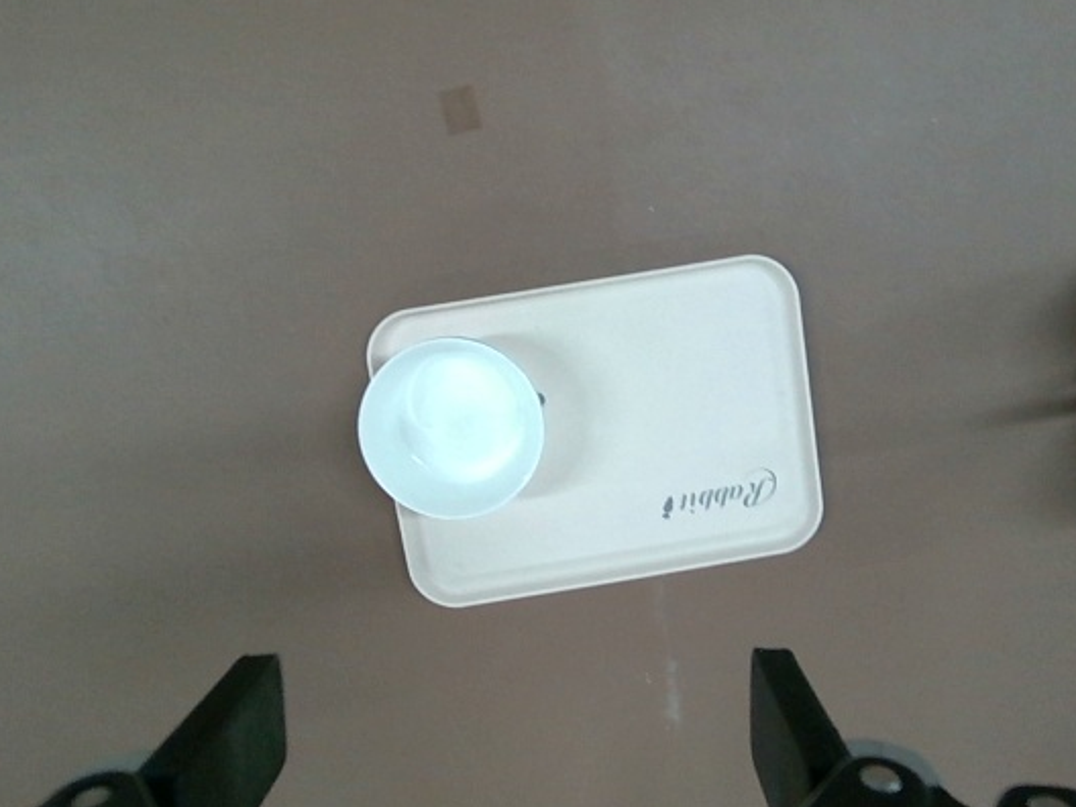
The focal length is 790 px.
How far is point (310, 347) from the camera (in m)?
0.556
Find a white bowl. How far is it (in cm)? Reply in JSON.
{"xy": [449, 428], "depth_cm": 55.1}
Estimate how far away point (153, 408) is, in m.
0.558
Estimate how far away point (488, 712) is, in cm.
59.8
